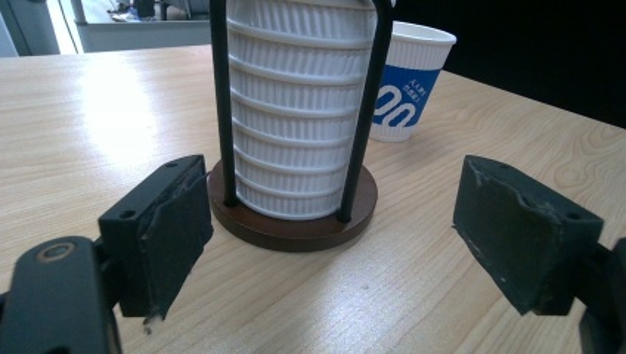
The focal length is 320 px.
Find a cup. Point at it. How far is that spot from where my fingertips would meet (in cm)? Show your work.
Where the fingertips would meet: at (327, 163), depth ≈ 10.8 cm
Cup: at (420, 46), depth ≈ 23.4 cm
Ahead = object depth − fingertip depth = 23.4 − 10.8 = 12.6 cm
Right of the fingertips ≈ 7.4 cm
Down from the fingertips ≈ -9.1 cm
Distance = √(ahead² + right² + down²) = √(12.6² + 7.4² + (-9.1)²) = 17.2 cm
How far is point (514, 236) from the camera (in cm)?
7.8
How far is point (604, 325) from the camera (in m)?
0.061
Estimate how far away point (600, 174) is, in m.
0.279
